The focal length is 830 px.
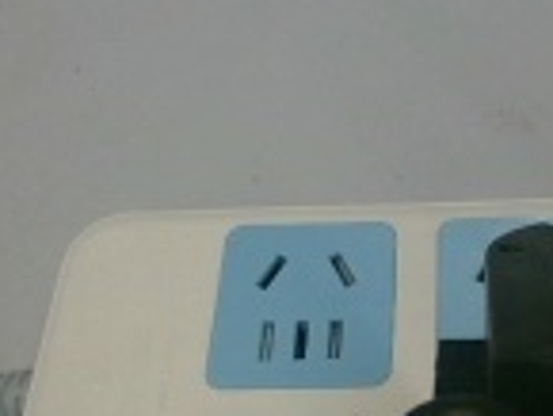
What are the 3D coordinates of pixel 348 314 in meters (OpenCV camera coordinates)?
(0.014, 0.020, 0.153)

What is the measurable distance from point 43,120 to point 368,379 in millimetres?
130

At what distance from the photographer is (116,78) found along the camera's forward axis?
9.48 inches

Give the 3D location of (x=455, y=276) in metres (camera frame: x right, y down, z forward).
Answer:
(0.033, 0.013, 0.151)

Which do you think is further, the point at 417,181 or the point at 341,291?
the point at 417,181

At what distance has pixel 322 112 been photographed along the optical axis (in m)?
0.218

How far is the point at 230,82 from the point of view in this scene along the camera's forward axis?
9.08 inches

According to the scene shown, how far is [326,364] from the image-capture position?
14.9 cm

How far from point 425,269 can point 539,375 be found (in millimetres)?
81

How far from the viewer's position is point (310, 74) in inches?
8.90

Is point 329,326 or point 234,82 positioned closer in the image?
point 329,326

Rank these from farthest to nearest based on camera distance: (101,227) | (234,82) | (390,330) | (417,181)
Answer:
(234,82)
(417,181)
(101,227)
(390,330)

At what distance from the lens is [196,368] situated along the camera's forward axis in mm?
156

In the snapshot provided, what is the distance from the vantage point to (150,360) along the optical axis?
159 millimetres

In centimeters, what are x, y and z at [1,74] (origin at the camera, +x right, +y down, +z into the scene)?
(-7.2, -3.6, 25.0)

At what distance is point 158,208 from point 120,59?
0.052 meters

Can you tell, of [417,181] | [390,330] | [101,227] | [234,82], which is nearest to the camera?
[390,330]

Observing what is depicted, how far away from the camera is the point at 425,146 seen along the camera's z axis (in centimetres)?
20.5

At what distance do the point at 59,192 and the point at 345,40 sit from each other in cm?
8.3

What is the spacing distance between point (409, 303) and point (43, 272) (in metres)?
0.098

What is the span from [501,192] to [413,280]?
2.02 inches

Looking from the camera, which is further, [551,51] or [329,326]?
[551,51]

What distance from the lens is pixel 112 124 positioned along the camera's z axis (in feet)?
0.762
